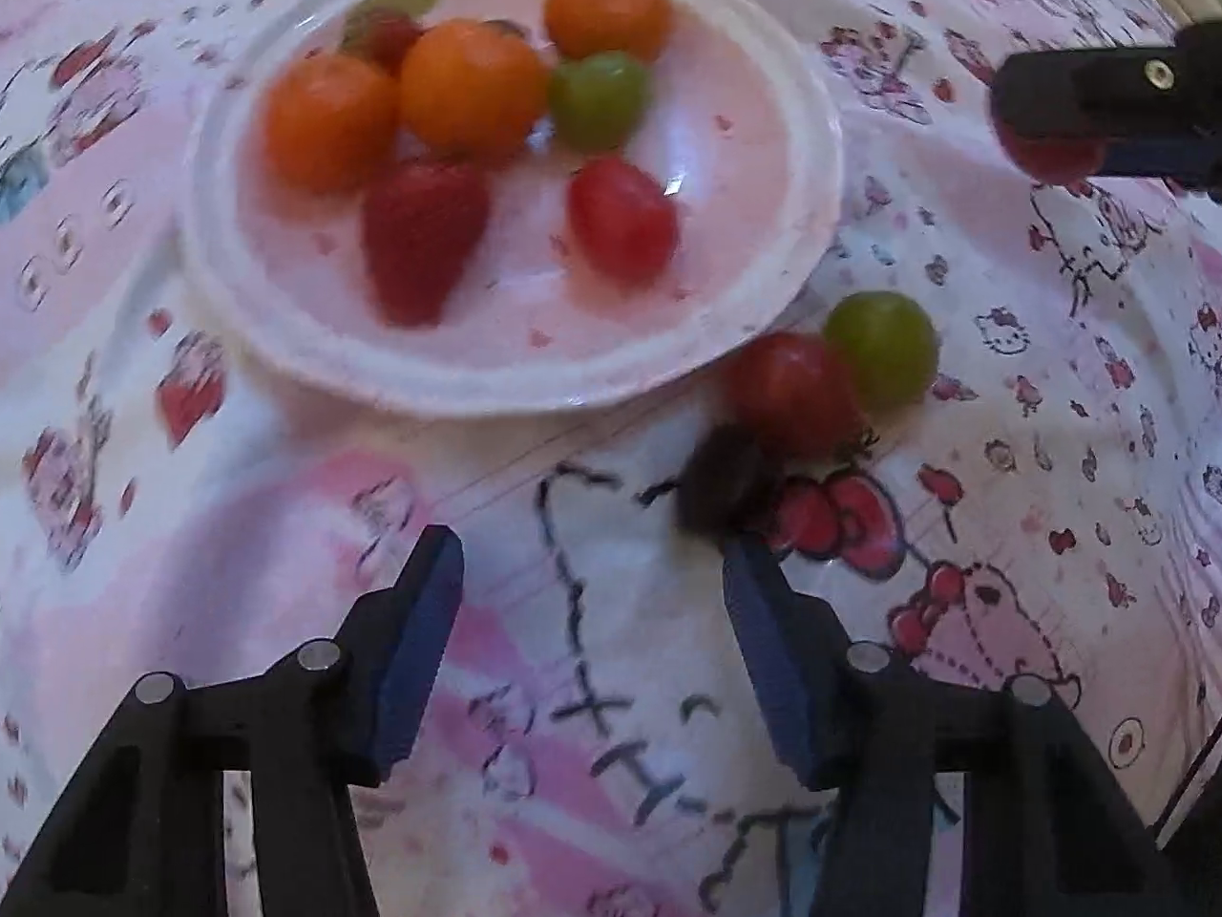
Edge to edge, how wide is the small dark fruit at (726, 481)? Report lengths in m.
0.022
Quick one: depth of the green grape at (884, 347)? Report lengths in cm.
13.3
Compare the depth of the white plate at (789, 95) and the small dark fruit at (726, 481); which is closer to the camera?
small dark fruit
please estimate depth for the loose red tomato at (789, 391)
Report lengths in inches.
5.0
